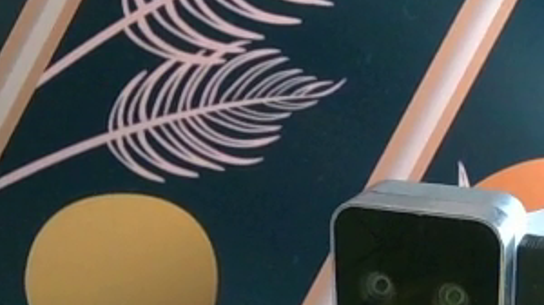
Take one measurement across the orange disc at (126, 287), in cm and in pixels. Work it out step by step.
Actual size ≈ 17.6 cm
Endpoints: (26, 287), (216, 287)
Size in pixels = 216 − 26 = 190 px
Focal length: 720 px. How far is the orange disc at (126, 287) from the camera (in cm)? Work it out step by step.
Distance = focal length × actual size / size in pixels = 720 × 17.6 / 190 = 66.7 cm
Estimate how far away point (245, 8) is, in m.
0.653
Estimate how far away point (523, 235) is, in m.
0.171
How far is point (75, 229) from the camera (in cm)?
65.9
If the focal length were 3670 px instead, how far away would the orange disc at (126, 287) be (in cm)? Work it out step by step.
Distance = focal length × actual size / size in pixels = 3670 × 17.6 / 190 = 340.0 cm
